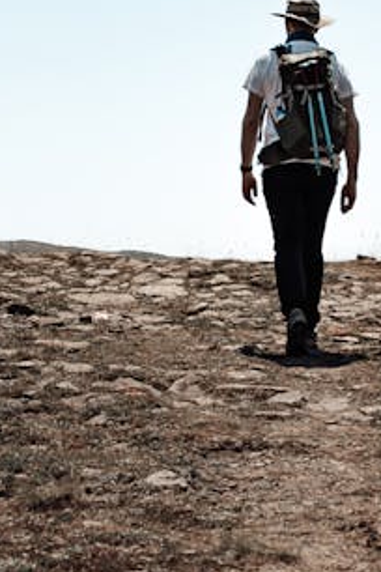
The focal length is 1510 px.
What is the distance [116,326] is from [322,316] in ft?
6.58

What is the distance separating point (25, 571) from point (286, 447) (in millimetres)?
2616

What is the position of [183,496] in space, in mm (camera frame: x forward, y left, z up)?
(7470, 30, -1030)

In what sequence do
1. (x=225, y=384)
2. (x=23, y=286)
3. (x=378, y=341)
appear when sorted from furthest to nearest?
(x=23, y=286) → (x=378, y=341) → (x=225, y=384)

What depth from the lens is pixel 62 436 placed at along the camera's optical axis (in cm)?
856

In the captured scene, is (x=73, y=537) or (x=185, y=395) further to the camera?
(x=185, y=395)

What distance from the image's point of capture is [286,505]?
291 inches

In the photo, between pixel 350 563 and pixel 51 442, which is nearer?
pixel 350 563

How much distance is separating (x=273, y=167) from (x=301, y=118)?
45 centimetres

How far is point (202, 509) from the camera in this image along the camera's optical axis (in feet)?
23.8

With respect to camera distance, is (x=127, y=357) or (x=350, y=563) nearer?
(x=350, y=563)

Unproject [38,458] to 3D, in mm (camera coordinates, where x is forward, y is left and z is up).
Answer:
(8026, 793, -903)

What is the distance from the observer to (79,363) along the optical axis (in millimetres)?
10764

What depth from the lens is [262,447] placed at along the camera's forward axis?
8.49 metres

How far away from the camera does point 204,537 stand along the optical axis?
6.80 metres

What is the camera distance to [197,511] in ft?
23.6

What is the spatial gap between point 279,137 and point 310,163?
32 centimetres

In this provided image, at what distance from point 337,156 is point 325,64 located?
2.41 ft

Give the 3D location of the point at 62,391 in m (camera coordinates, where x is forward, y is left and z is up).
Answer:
(9.74, 0.81, -0.67)

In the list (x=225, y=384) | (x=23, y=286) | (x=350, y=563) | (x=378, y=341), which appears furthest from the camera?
(x=23, y=286)

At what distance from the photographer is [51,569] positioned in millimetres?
6227

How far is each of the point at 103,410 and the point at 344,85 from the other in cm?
394

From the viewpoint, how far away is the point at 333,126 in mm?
11705
